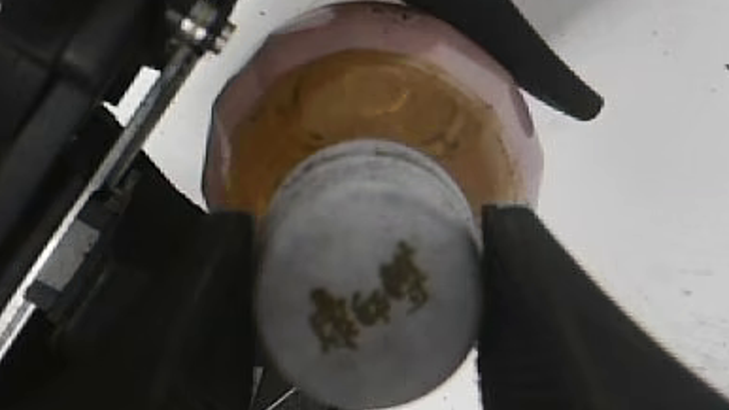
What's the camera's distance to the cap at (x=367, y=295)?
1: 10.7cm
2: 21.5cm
1
